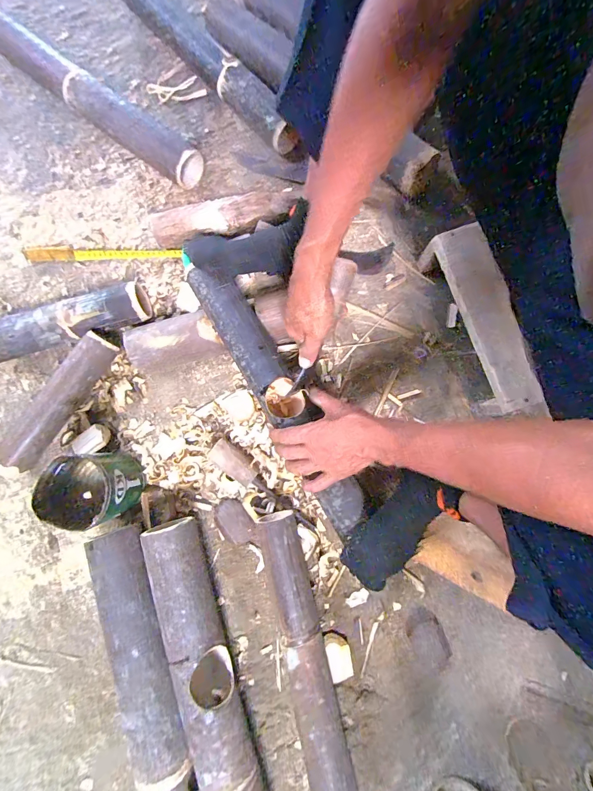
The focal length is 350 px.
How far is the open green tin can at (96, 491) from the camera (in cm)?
51.3
